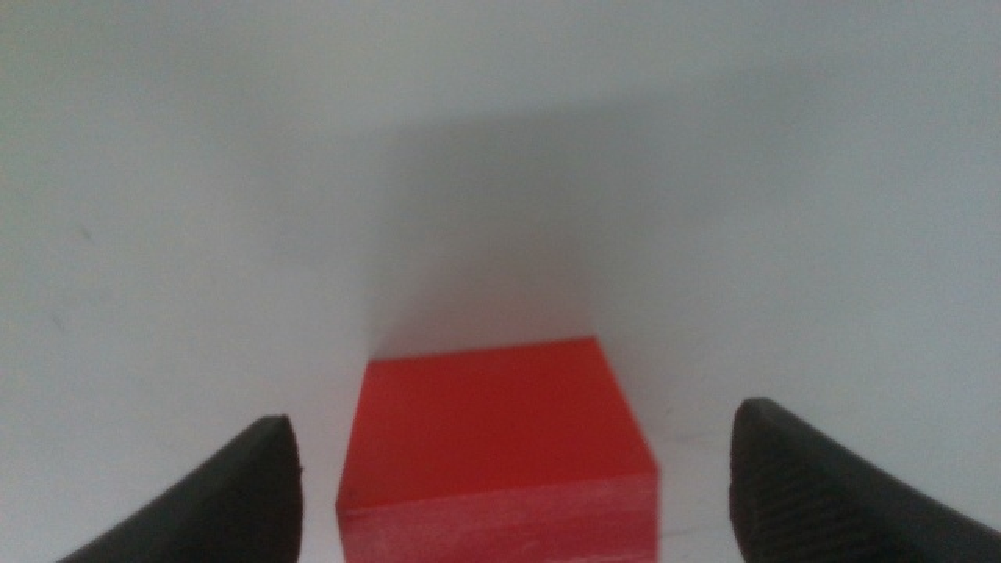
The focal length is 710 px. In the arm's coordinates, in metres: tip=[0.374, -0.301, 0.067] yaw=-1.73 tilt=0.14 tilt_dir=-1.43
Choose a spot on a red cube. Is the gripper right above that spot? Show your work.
Red cube: pixel (495, 432)
Spot straight below the gripper: (523, 466)
Error right in the picture ≈ -0.005 m
Error up in the picture ≈ 0.005 m
Picture right, in the arm's axes = (cos(yaw), sin(yaw)) = (cos(-1.73), sin(-1.73)) = (-0.159, -0.987)
Picture up, in the arm's axes = (-sin(yaw), cos(yaw)) = (0.987, -0.159)
Move = error right · picture right + error up · picture up = -0.005 · (-0.159, -0.987) + 0.005 · (0.987, -0.159) = (0.006, 0.004) m
New position = tip + move = (0.374, -0.301) + (0.006, 0.004) = (0.380, -0.297) m
Length of the move = √(0.006² + 0.004²) = 0.007 m
Lined up (within 0.02 m)? 0.007 < 0.02, so yes
